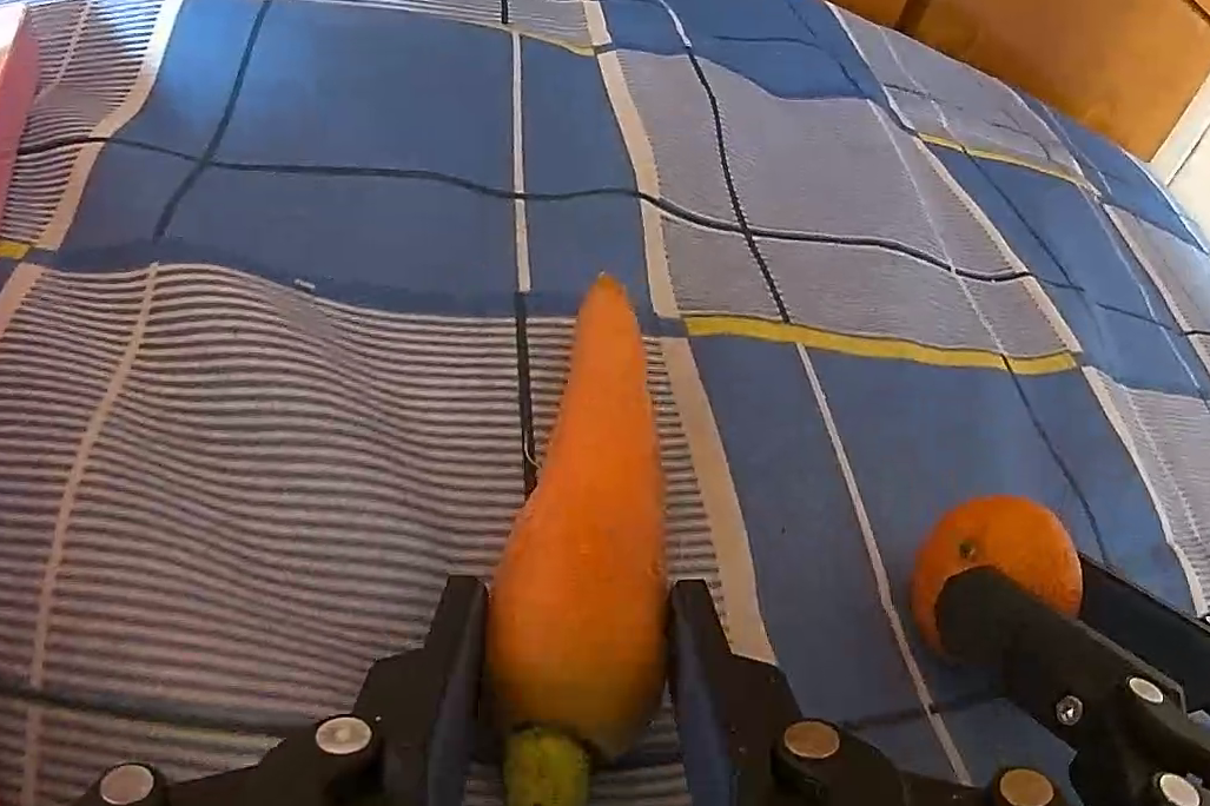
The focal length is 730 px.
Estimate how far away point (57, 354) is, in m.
0.135
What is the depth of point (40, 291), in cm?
14.4
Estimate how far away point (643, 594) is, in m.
0.115
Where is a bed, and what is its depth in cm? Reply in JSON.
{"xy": [344, 154], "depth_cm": 20.3}
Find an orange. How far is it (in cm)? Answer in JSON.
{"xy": [1004, 561], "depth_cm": 12.5}
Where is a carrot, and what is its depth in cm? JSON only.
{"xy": [586, 532], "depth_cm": 11.8}
